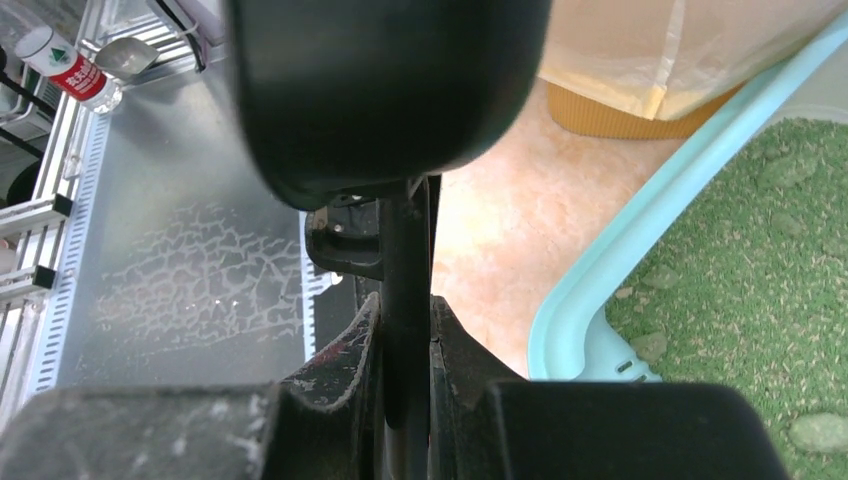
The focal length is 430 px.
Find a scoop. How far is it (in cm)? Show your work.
Position in the image: (125, 57)
Edge pixels: (108, 72), (125, 37)
Apparent size = sqrt((125 - 108)^2 + (72 - 37)^2) = 39 px
Real size: about 6.9 cm
Distance from the camera = focal length * real size / apparent size = 430 * 6.9 / 39 = 76.1 cm
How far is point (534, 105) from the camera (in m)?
0.551
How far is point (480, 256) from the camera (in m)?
0.487
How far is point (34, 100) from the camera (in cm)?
160.5
